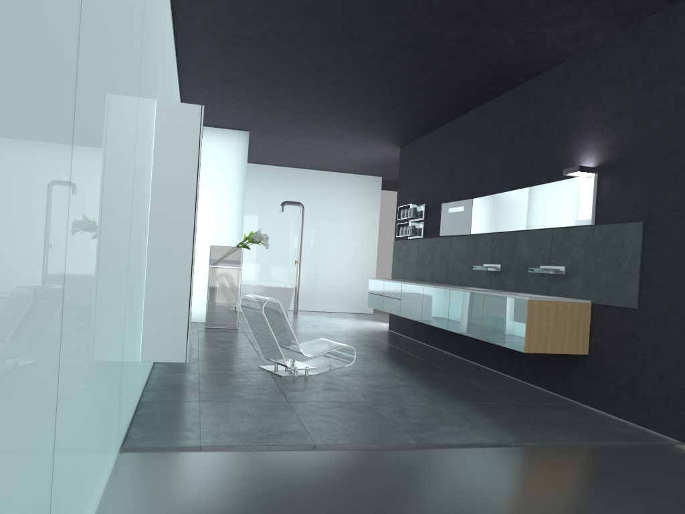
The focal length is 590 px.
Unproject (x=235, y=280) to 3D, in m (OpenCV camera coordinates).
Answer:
(-1.94, 0.20, 10.80)

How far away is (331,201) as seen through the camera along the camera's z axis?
52.2 ft

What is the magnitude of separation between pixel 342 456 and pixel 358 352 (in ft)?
15.9

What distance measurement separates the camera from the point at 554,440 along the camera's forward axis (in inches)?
186

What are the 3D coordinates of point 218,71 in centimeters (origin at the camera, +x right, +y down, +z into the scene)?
(-168, -268, 803)

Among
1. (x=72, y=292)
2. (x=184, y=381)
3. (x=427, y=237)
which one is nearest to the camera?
(x=72, y=292)

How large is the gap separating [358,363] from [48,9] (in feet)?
22.0

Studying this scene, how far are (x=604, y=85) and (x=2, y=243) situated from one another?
622 cm

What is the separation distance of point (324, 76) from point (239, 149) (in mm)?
4018

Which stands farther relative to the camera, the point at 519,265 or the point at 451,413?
the point at 519,265

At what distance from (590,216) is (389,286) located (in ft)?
14.5

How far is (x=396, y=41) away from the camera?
21.5 ft

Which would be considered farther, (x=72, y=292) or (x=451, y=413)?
(x=451, y=413)

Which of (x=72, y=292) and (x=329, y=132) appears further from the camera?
(x=329, y=132)

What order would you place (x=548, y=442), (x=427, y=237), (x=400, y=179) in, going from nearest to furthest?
(x=548, y=442) < (x=427, y=237) < (x=400, y=179)

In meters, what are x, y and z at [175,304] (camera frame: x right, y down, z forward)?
(-1.43, 0.29, 5.07)

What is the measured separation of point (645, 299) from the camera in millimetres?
5388

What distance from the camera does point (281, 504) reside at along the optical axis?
10.4ft

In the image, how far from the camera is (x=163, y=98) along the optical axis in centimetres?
585

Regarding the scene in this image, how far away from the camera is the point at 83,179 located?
2.12 meters

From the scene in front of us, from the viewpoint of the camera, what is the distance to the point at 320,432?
4514 millimetres

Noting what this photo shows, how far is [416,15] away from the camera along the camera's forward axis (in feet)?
19.2

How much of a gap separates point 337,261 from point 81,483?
44.6 feet
